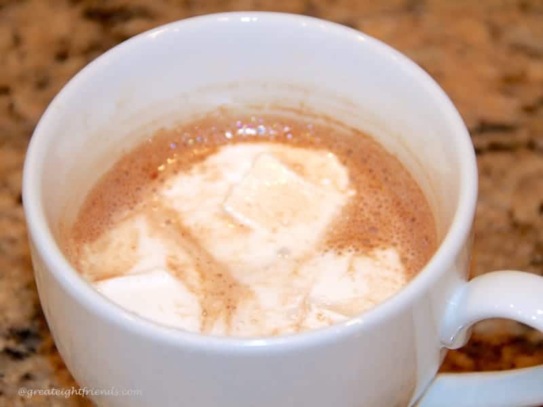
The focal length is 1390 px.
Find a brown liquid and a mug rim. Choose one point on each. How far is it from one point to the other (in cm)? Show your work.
Brown liquid: at (197, 141), depth ≈ 32.3 cm
Mug rim: at (239, 344), depth ≈ 23.7 cm
Offset in the image plane ≈ 4.0 cm
Depth offset = 32.3 - 23.7 = 8.6 cm
Straight-line distance = √(offset in the image plane² + depth offset²) = √(4.0² + 8.6²) = 9.5 cm
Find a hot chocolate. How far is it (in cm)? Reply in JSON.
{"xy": [252, 227], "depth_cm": 29.5}
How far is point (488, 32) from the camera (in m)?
0.402
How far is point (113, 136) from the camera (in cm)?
30.4
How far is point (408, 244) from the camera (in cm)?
29.4
